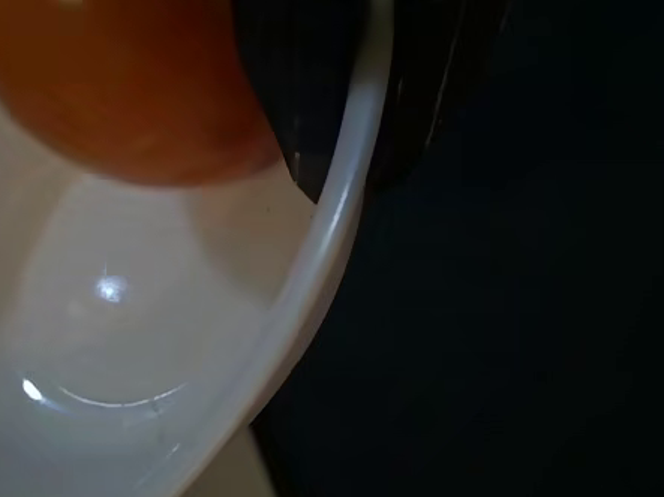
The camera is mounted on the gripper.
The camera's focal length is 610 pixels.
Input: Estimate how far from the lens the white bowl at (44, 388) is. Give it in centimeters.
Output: 14.0 centimetres
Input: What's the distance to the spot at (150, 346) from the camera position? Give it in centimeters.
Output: 13.4 centimetres
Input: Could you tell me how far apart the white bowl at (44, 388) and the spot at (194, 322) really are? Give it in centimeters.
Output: 4.4 centimetres
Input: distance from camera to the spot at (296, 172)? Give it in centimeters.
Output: 8.1 centimetres
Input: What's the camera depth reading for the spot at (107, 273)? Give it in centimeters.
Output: 14.6 centimetres
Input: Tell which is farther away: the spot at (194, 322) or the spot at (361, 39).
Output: the spot at (194, 322)
